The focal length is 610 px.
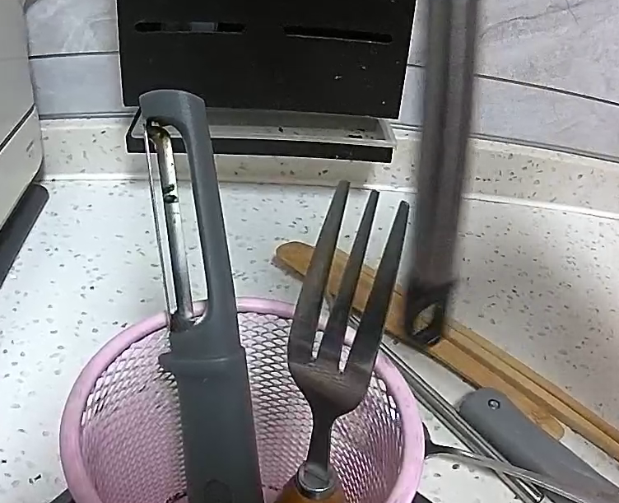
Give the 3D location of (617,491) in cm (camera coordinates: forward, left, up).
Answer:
(23.4, -14.0, -9.9)

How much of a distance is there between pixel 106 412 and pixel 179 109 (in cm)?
8.1

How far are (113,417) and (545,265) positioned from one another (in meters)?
0.310

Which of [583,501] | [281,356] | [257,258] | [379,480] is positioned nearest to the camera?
[379,480]

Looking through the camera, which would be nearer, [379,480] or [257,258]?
[379,480]

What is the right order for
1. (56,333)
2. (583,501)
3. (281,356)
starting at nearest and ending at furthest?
1. (281,356)
2. (583,501)
3. (56,333)

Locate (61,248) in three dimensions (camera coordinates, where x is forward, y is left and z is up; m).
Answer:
(0.350, 0.148, 0.005)

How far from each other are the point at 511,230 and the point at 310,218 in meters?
0.139

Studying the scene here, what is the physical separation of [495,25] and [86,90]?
0.903 feet

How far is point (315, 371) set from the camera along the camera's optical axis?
147 millimetres

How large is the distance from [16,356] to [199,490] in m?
0.177

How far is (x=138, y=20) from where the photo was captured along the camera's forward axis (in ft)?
1.038

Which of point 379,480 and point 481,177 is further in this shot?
point 481,177

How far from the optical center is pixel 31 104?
0.366 metres

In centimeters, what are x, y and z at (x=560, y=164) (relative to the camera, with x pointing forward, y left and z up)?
(42.4, -18.3, 6.9)

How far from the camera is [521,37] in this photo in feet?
1.257

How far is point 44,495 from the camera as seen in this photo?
0.218 m

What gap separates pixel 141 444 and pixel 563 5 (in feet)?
1.226

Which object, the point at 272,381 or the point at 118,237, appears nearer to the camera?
the point at 272,381

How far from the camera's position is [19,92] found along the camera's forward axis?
13.57 inches

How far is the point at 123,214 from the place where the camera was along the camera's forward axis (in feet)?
1.257

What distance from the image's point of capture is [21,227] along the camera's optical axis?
14.07 inches

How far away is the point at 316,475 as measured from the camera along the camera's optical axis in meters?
0.151
